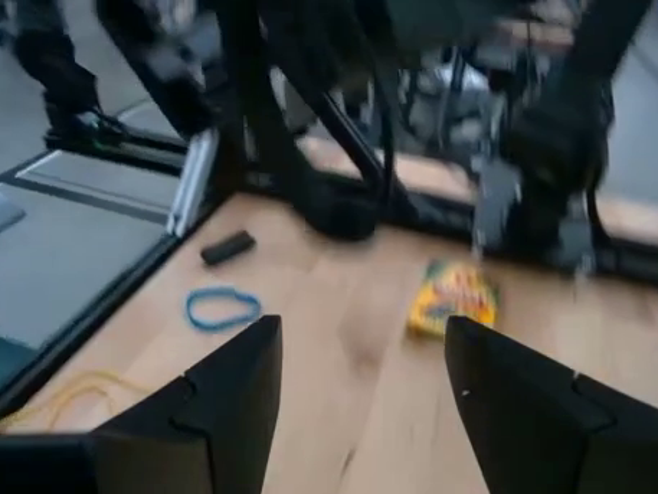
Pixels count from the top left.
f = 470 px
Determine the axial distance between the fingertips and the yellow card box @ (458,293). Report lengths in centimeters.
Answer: 31.0 centimetres
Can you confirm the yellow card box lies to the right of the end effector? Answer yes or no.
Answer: yes
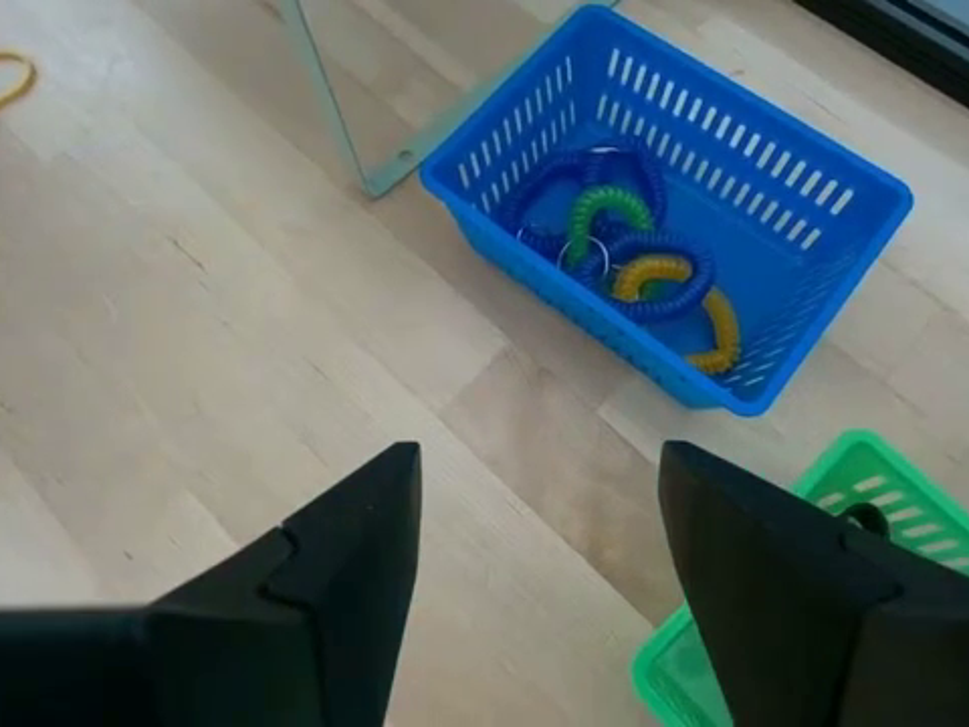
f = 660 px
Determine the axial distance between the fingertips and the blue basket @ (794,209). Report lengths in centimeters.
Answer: 18.7 centimetres
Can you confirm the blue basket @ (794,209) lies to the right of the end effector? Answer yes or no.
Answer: yes
